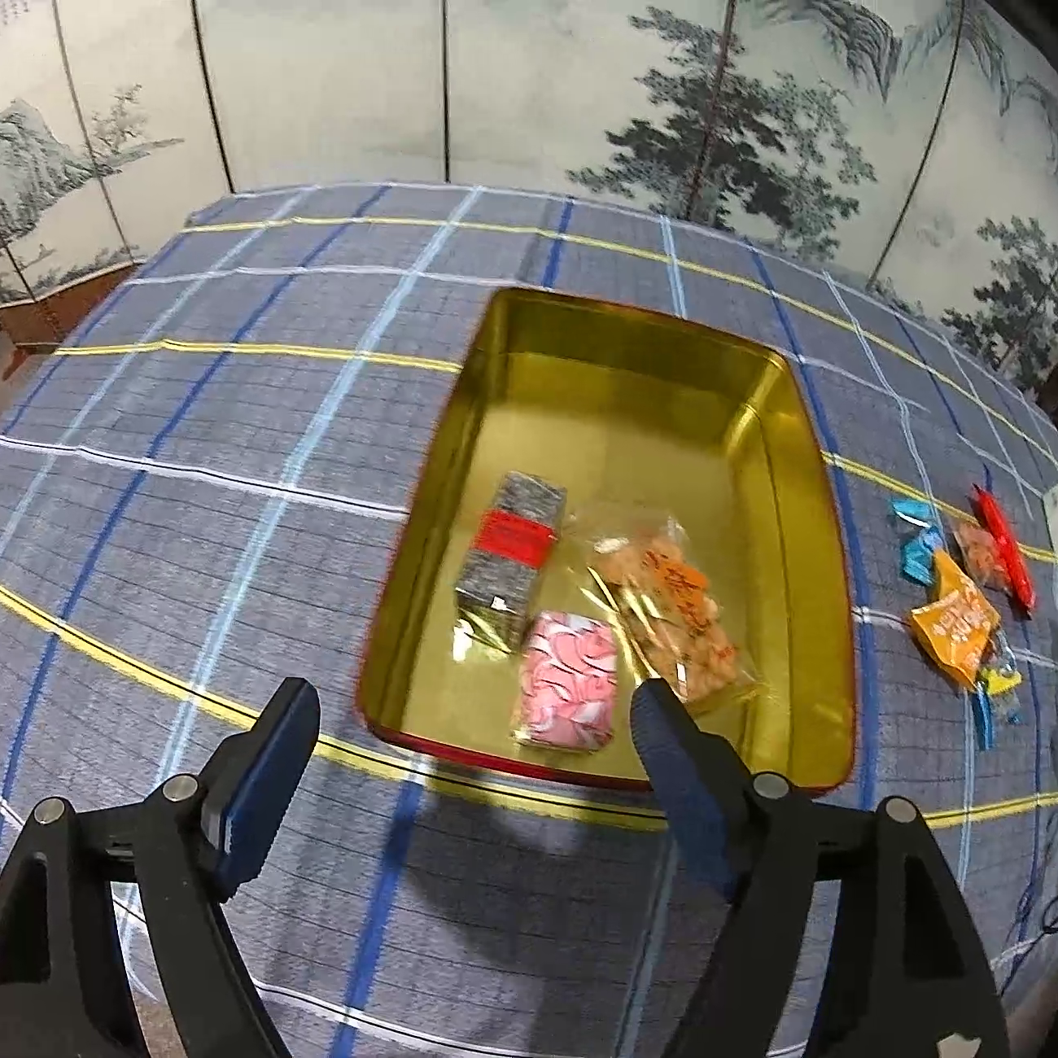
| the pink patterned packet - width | 3 cm. |
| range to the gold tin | 20 cm. |
